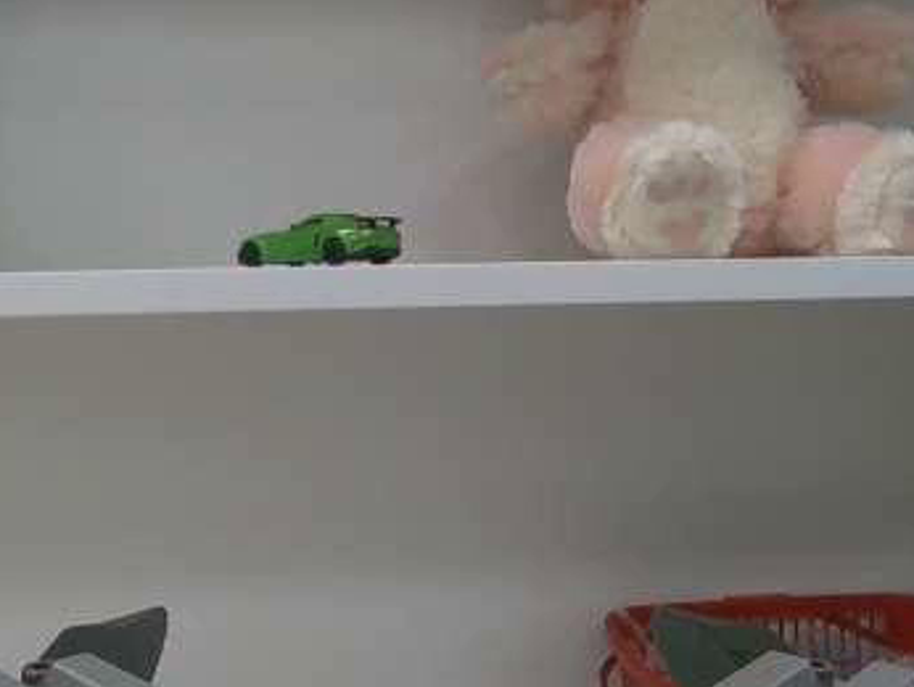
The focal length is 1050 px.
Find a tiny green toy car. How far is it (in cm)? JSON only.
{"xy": [320, 239], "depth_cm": 47.1}
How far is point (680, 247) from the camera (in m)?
0.474
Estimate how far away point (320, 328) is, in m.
0.680
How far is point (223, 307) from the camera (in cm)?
43.6
